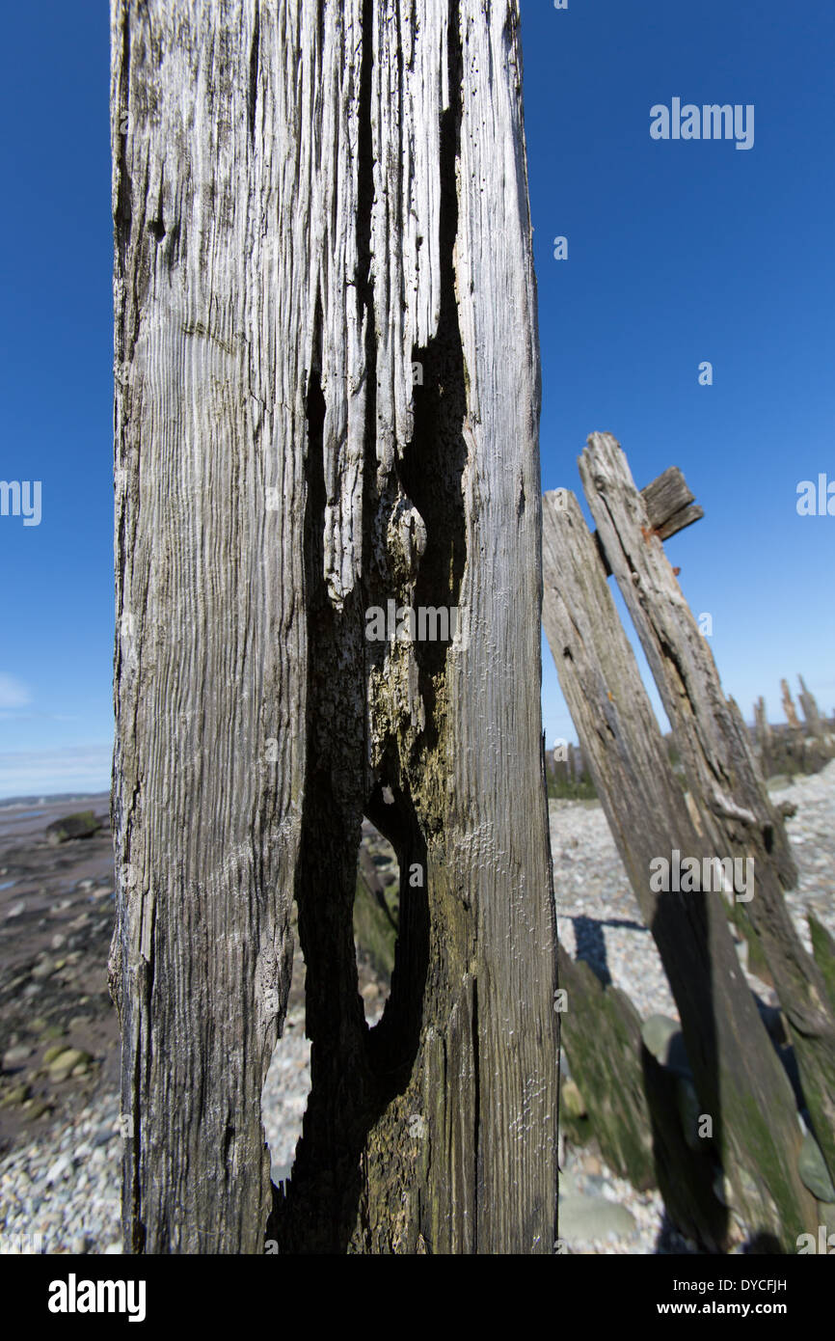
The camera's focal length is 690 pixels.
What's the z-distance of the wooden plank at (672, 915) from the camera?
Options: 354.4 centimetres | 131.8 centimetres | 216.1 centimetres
131.8 centimetres
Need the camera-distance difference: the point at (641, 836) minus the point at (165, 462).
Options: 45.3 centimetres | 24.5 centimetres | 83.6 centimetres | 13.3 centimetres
83.6 centimetres
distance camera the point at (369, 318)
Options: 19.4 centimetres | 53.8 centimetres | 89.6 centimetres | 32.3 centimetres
53.8 centimetres
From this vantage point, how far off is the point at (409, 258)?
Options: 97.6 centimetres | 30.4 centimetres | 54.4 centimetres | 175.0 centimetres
54.4 centimetres
